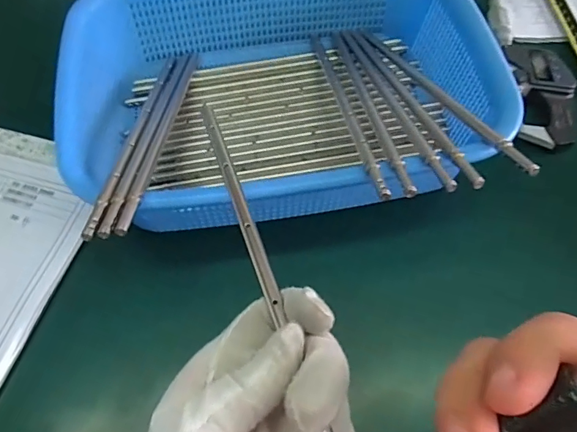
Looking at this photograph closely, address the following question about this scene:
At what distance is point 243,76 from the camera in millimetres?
397

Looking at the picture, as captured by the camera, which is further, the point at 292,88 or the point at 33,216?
the point at 292,88

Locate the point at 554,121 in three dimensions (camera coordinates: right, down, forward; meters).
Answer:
(0.204, -0.072, 0.369)

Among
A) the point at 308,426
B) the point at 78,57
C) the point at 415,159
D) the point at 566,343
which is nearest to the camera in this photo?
the point at 566,343

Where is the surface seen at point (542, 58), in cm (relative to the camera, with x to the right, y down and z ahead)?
(20.2, -12.5, 38.4)

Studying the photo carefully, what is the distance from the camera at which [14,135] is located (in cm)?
37.7

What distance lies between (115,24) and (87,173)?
143mm

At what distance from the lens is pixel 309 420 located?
0.163 metres

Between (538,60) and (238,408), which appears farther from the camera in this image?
(538,60)

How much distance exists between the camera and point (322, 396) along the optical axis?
0.168 meters

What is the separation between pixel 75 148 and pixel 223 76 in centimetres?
14.8

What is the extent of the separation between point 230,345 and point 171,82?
0.786 ft

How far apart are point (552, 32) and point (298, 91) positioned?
0.756 ft

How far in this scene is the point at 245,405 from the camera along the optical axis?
0.571ft

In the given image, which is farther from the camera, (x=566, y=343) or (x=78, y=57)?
(x=78, y=57)

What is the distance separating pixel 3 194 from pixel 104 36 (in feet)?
0.452

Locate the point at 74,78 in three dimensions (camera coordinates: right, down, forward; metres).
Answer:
(-0.143, -0.092, 0.320)

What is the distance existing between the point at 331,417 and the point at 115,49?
32.1 cm

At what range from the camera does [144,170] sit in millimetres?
278

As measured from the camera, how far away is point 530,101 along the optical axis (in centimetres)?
37.4

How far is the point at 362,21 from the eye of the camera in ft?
1.372

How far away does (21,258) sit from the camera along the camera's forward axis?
322mm

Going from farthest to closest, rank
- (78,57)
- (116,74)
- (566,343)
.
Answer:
(116,74)
(78,57)
(566,343)
